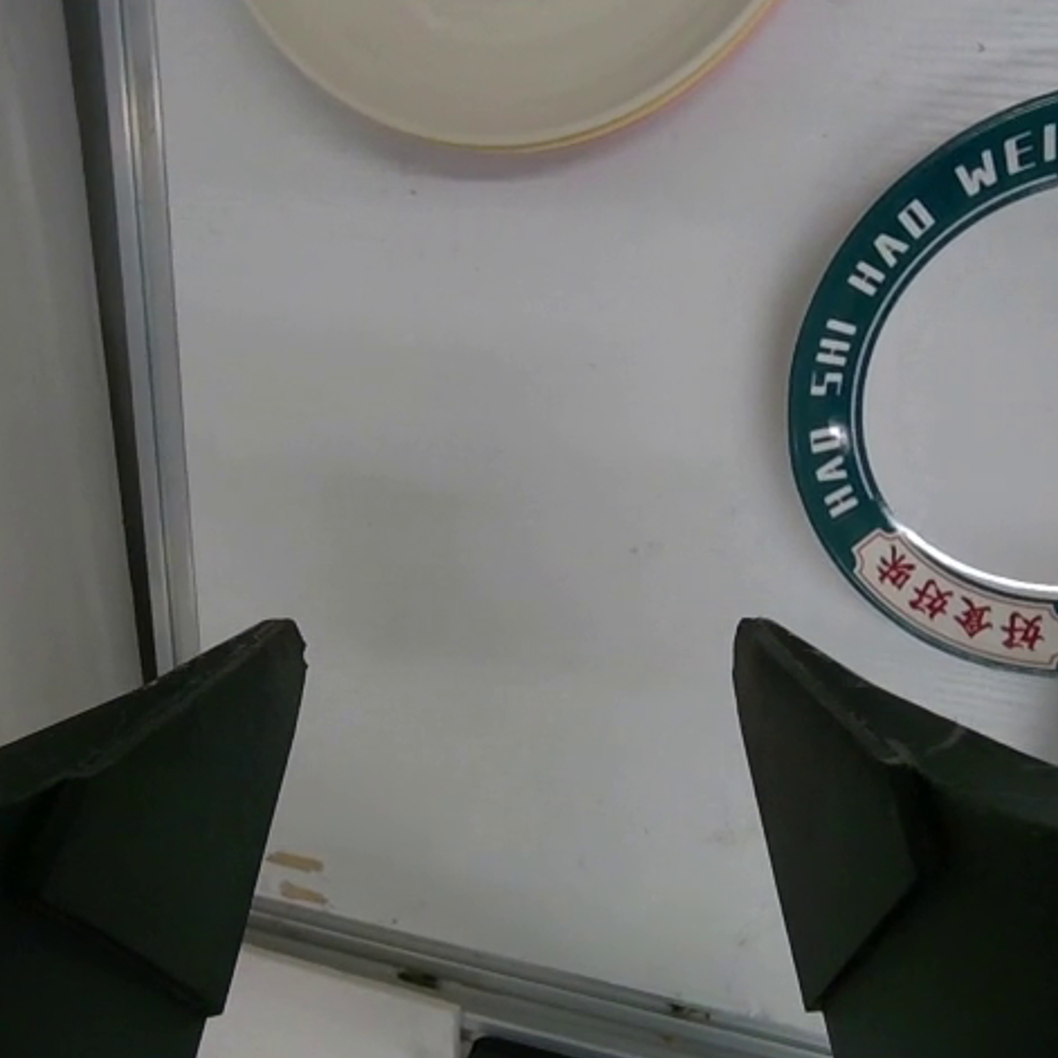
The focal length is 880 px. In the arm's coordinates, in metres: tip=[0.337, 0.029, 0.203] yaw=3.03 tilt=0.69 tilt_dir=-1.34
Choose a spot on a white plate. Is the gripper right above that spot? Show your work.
White plate: pixel (497, 68)
Spot straight below the gripper: (664, 464)
Gap right in the image ≈ -0.052 m
Gap up in the image ≈ 0.131 m
Image right, in the arm's axes = (cos(yaw), sin(yaw)) = (cos(3.03), sin(3.03)) = (-0.994, 0.111)
Image up, in the arm's axes = (-sin(yaw), cos(yaw)) = (-0.111, -0.994)
Move = gap right × image right + gap up × image up = -0.052 × (-0.994, 0.111) + 0.131 × (-0.111, -0.994) = (0.037, -0.136) m
Target = tip + move = (0.337, 0.029) + (0.037, -0.136) = (0.374, -0.107) m
Distance to move = √(0.037² + (-0.136)²) = 0.141 m
Lined up (within 0.02 m)? 0.141 ≥ 0.02, so no
